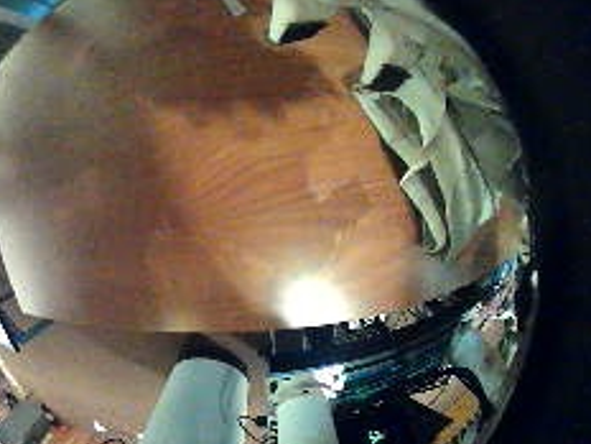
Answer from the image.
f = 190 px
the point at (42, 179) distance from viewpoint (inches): 3.5
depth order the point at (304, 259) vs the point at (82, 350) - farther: point at (82, 350)
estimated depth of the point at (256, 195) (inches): 6.3
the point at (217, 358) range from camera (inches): 36.5
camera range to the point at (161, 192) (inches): 5.4
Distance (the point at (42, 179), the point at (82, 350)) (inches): 72.6
